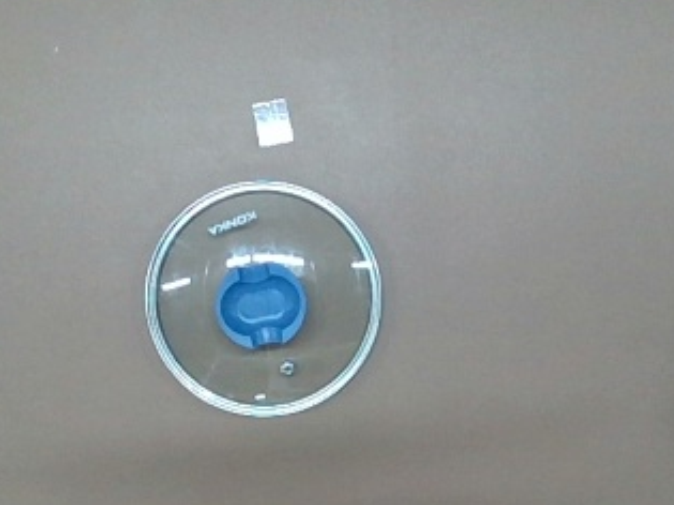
### what's the real distance the point at <103, 287> to the point at <155, 354>
1) 0.7 cm
2) 6.2 cm
3) 1.4 cm
4) 2.9 cm
2)

### How much distance separates the camera from the point at <503, 416>?
1) 61.8 cm
2) 90.7 cm
3) 42.1 cm
4) 28.7 cm
1)

### what is distance between the point at <146, 332> and the point at <503, 416>
1) 261.0 cm
2) 58.1 cm
3) 123.2 cm
4) 27.4 cm
4)

### Depth reading at the point at <450, 315>?
1) 102.2 cm
2) 61.7 cm
2)

### Where along the depth axis is the point at <613, 435>, counting from the camera?
1) 62.0 cm
2) 101.9 cm
3) 37.7 cm
1)

### Tell me how far into the scene the point at <146, 332> sits, measured from the camera.
1) 61.0 cm
2) 26.8 cm
3) 40.4 cm
1)

